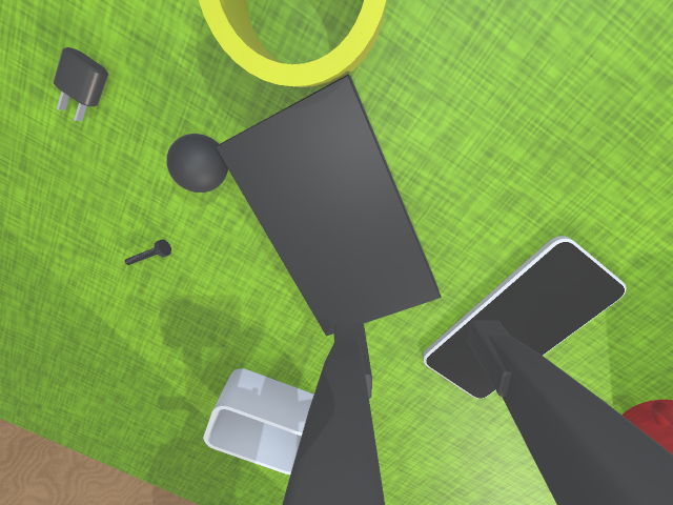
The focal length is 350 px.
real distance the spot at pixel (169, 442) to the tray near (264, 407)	17.4 cm.
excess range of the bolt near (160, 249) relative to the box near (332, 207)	4.4 cm.
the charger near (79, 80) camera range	22.9 cm.
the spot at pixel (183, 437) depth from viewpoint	39.6 cm.
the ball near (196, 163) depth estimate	22.3 cm.
